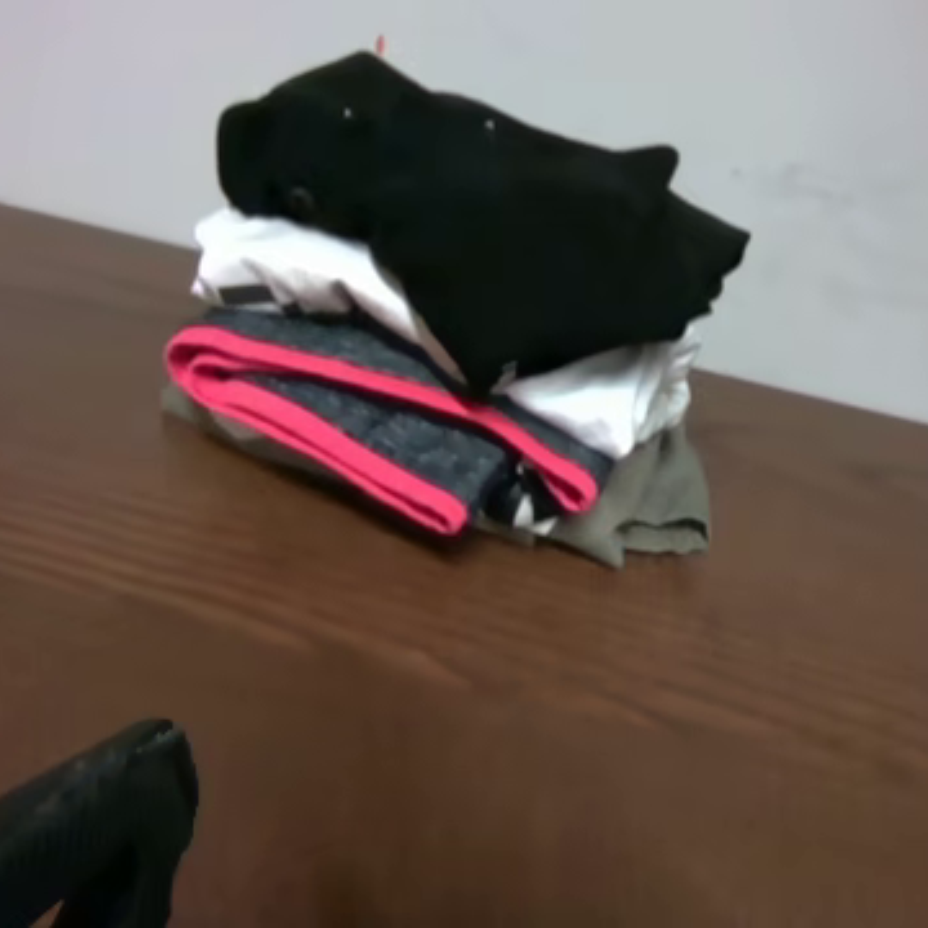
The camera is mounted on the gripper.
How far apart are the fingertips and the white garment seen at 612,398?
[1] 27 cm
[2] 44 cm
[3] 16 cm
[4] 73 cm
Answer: 1
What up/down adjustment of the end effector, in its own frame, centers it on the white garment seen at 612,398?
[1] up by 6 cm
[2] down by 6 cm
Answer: 2
